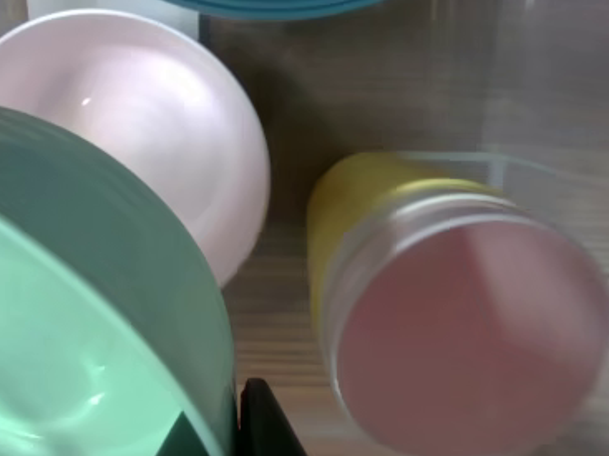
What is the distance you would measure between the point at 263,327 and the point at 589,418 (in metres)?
0.20

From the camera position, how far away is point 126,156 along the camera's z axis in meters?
0.23

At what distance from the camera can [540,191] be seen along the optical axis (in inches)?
10.89

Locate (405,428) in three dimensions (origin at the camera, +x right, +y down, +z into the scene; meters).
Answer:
(0.029, 0.058, 0.161)

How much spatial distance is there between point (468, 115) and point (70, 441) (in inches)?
8.37

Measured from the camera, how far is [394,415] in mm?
159

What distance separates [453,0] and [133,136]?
0.494ft

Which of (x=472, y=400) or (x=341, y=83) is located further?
(x=341, y=83)

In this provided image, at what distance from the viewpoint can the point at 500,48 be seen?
24.9 centimetres

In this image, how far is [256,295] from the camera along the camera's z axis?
27.5 cm

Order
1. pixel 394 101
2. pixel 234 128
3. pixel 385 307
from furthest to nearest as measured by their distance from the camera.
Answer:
pixel 394 101
pixel 234 128
pixel 385 307

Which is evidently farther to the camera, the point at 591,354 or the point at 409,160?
the point at 409,160

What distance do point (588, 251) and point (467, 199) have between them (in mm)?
167

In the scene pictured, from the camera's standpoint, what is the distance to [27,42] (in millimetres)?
196

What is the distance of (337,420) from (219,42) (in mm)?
213

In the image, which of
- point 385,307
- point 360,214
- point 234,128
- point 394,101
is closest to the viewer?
point 385,307

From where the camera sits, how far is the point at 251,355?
0.29 meters

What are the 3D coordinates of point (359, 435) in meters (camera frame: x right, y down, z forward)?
(0.030, 0.118, 0.316)

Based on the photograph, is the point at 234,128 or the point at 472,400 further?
the point at 234,128

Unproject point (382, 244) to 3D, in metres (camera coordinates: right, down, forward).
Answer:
(0.021, 0.005, 0.155)

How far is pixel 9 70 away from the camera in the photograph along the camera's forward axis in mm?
199

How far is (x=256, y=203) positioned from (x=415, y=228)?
102 millimetres

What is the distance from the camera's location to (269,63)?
0.24 m
